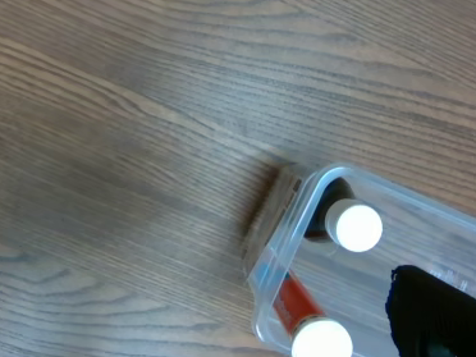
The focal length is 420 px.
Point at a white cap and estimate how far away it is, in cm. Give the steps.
Location: (321, 342)
Endpoints: (293, 339), (351, 339)
Span in the image = 351 - 293 = 58 px
Physical span ≈ 3.2 cm
Depth = focal length * physical span / span in the image = 420 * 3.2 / 58 = 23.2 cm
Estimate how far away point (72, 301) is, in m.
0.356
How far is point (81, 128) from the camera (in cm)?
34.9
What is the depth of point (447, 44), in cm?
37.4
